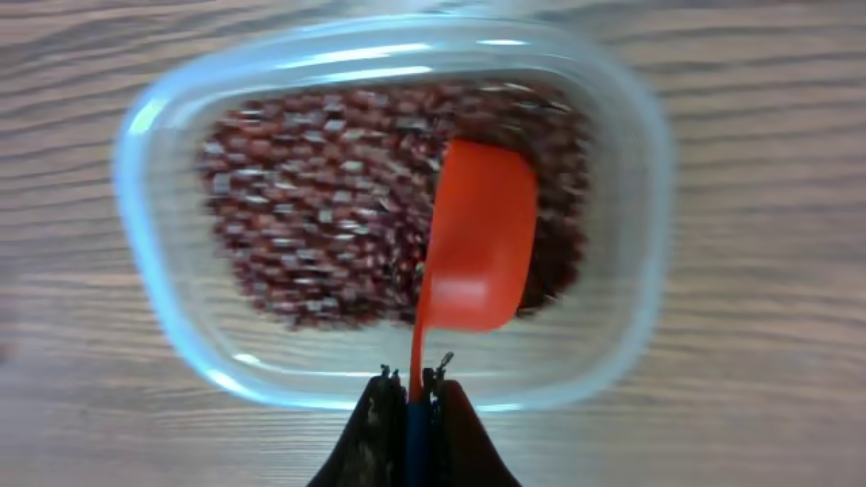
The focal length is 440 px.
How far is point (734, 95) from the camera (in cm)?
17.0
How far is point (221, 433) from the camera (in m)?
0.26
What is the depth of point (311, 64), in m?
0.18
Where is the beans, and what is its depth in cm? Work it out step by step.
Position in the image: (311, 203)
Opposite edges: (388, 85), (403, 321)
Apparent size = √((403 - 388)² + (321 - 85)²) = 236 px
Physical size ≈ 9.2 cm
Depth = focal length × physical size / apparent size = 440 × 9.2 / 236 = 17.2 cm
